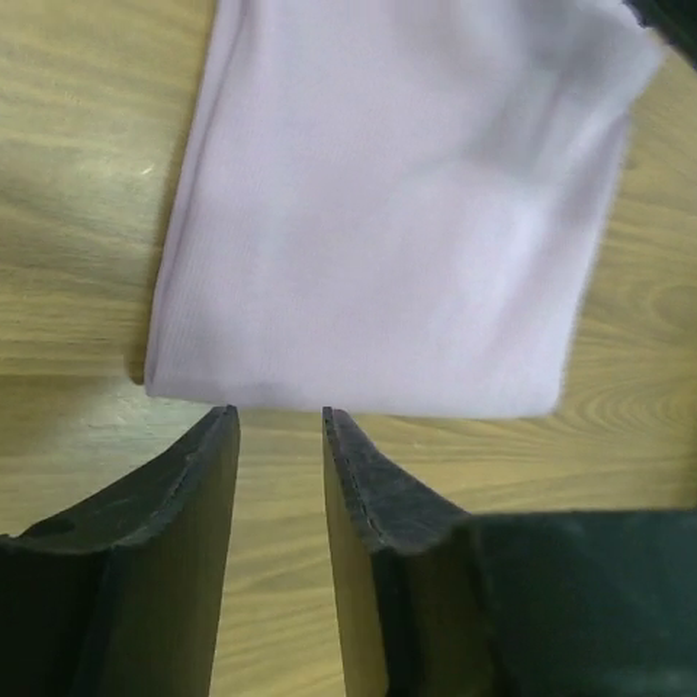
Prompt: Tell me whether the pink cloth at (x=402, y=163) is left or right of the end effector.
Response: right

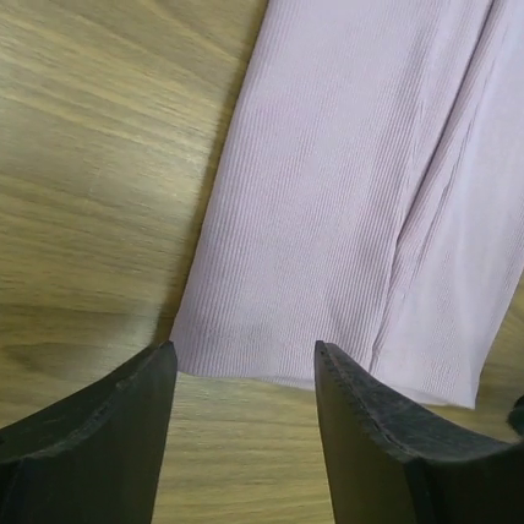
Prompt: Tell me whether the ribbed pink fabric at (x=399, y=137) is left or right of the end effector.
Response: right

